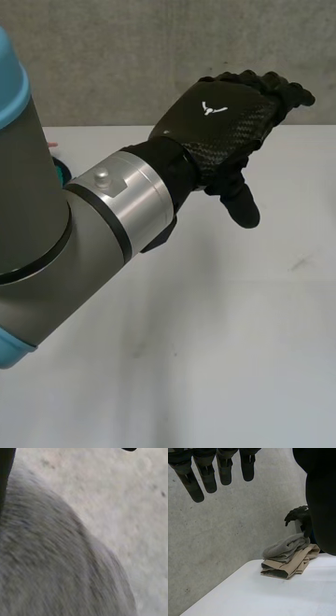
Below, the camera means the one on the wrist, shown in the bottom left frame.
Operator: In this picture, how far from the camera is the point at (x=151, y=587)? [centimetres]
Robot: Somewhere near 56.1 cm.
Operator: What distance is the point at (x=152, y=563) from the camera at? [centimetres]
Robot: I'd estimate 55.5 cm.
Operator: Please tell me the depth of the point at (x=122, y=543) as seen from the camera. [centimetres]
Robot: I'd say 56.4 cm.
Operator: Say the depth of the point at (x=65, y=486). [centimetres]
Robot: Depth: 57.7 cm.
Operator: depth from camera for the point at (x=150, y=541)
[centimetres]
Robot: About 55.1 cm from the camera.
